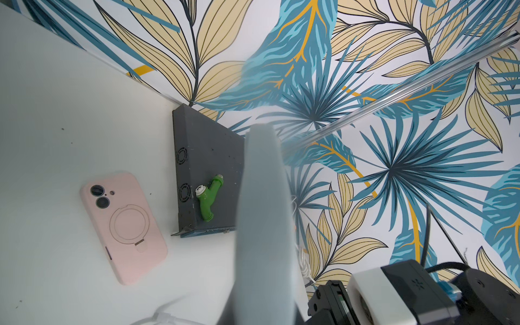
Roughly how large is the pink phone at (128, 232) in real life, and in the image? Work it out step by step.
Real size ~ 14.8 cm
Opposite edges: (104, 178), (146, 273)
Size in the image = sqrt((146 - 104)**2 + (273 - 178)**2) = 104 px
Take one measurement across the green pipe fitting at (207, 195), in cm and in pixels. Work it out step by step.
Real size ~ 4.1 cm
Opposite edges: (195, 192), (215, 198)
Size in the image = sqrt((215 - 195)**2 + (198 - 192)**2) = 21 px
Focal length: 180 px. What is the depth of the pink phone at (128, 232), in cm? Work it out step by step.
Depth = focal length * real size / size in the image = 180 * 14.8 / 104 = 25.6 cm
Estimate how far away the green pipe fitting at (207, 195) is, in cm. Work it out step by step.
Depth = focal length * real size / size in the image = 180 * 4.1 / 21 = 35.1 cm
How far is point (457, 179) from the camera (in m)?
0.604
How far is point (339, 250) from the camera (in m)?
0.740
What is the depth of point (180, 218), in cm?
36.4
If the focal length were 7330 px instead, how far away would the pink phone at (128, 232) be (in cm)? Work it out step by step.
Depth = focal length * real size / size in the image = 7330 * 14.8 / 104 = 1043.1 cm
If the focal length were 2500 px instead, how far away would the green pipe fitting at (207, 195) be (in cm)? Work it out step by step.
Depth = focal length * real size / size in the image = 2500 * 4.1 / 21 = 488.1 cm
